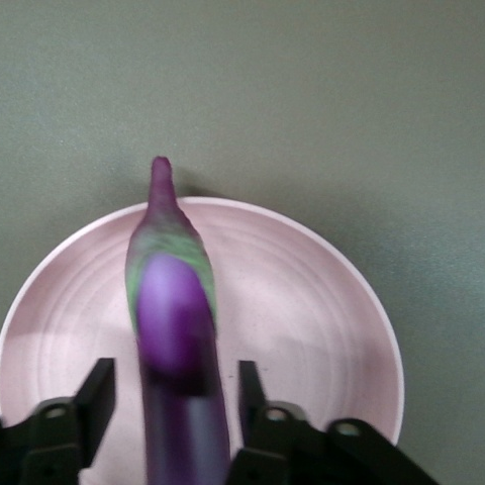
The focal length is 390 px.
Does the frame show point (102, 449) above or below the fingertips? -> below
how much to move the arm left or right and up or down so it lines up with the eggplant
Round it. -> 0cm left, then 5cm up
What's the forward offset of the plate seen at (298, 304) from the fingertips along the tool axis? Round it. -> 4cm
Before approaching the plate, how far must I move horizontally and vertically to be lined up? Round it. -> 6cm right, then 3cm up
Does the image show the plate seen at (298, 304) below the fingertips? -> no
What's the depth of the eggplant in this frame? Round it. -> 14cm
